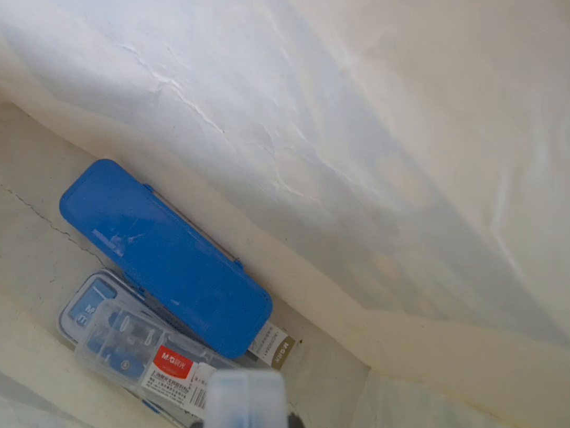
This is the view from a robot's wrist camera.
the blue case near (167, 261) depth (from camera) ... 23 centimetres.
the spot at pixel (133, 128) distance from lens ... 21 centimetres.
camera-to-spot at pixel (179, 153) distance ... 21 centimetres.
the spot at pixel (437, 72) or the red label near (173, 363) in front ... The spot at pixel (437, 72).
